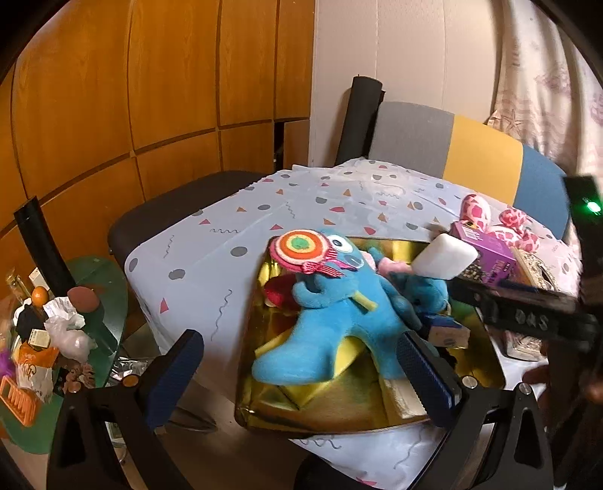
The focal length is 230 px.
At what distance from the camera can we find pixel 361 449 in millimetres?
167

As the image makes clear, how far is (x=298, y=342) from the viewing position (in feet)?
0.59

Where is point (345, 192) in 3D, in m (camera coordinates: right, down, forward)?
(0.128, -0.192, 0.603)

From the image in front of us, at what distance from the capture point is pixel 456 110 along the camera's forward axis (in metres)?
0.81

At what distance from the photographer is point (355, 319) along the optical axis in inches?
7.86

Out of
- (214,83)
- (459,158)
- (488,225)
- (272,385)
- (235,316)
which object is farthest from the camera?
(459,158)

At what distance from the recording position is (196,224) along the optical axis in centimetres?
48.6

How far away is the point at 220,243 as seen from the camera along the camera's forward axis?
1.397 feet

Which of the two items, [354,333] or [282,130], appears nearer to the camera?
[354,333]

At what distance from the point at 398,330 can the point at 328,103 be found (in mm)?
1460

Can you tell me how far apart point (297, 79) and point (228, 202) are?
102.0 cm

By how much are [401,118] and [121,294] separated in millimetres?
1211

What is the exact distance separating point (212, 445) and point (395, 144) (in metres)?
1.42

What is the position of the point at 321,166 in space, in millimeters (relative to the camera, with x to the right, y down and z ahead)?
(154, -658, 1473)

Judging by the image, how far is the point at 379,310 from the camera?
201 mm

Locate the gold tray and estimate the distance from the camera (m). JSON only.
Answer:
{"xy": [339, 411], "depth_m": 0.197}

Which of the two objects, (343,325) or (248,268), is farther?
(248,268)

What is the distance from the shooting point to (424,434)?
16.4 centimetres
